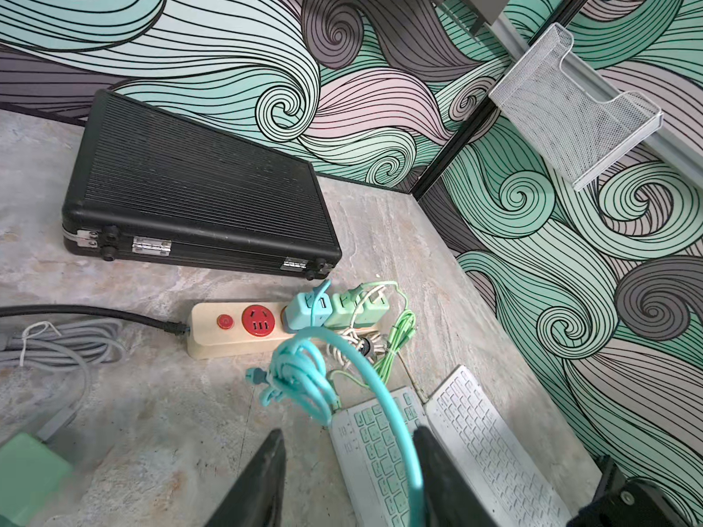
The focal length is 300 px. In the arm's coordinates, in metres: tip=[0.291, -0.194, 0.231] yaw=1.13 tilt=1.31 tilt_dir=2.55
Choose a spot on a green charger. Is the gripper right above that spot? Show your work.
Green charger: pixel (0, 495)
Where the gripper would land: below the picture
Offset right in the picture ≈ -0.126 m
Offset up in the picture ≈ 0.006 m
Picture right, in the arm's axes = (cos(yaw), sin(yaw)) = (cos(1.13), sin(1.13)) = (0.427, 0.904)
Picture up, in the arm's axes = (-sin(yaw), cos(yaw)) = (-0.904, 0.427)
Move = offset right × picture right + offset up × picture up = -0.126 × (0.427, 0.904) + 0.006 × (-0.904, 0.427) = (-0.059, -0.111) m
Target = tip + move = (0.291, -0.194) + (-0.059, -0.111) = (0.232, -0.305) m
Distance to move = √((-0.059)² + (-0.111)²) = 0.126 m
Lined up (within 0.02 m)? 0.126 ≥ 0.02, so no
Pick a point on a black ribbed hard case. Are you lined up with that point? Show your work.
Black ribbed hard case: pixel (180, 193)
Where the gripper would land: below the picture
Offset right in the picture ≈ -0.127 m
Offset up in the picture ≈ 0.256 m
Picture right, in the arm's axes = (cos(yaw), sin(yaw)) = (cos(1.13), sin(1.13)) = (0.427, 0.904)
Picture up, in the arm's axes = (-sin(yaw), cos(yaw)) = (-0.904, 0.427)
Move = offset right × picture right + offset up × picture up = -0.127 × (0.427, 0.904) + 0.256 × (-0.904, 0.427) = (-0.286, -0.005) m
Target = tip + move = (0.291, -0.194) + (-0.286, -0.005) = (0.005, -0.199) m
Distance to move = √((-0.286)² + (-0.005)²) = 0.286 m
Lined up (within 0.02 m)? 0.286 ≥ 0.02, so no
